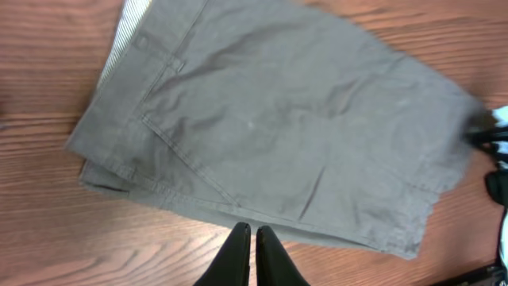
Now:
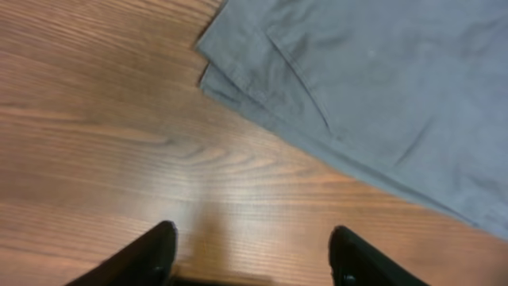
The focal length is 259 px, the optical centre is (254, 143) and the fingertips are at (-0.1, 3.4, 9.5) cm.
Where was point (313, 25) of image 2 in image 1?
[188, 108]
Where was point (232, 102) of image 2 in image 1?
[120, 192]
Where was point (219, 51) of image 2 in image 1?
[93, 148]
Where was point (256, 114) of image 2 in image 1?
[149, 199]
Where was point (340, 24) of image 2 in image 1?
[215, 103]
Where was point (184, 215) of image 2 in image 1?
out of view
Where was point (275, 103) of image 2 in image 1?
[165, 187]
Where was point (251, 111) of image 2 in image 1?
[143, 197]
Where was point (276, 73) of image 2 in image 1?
[161, 157]
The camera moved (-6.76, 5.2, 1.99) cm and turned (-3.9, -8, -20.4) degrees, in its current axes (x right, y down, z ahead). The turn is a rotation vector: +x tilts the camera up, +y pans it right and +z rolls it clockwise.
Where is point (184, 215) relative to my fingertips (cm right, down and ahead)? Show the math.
In image 1: out of view, so can't triangulate
Depth by eye ~ 33.8 cm
Right of the camera = (x - centre x) * depth / focal length = (184 - 254) * 33.8 / 259 = -9.1 cm
Down from the camera = (y - centre y) * depth / focal length = (215 - 143) * 33.8 / 259 = 9.4 cm
From the fingertips = (right, down, depth) - fingertips = (-9.1, 9.4, 33.8) - (-0.1, 3.4, 9.5) = (-9.0, 6.0, 24.3) cm
Between the fingers? no
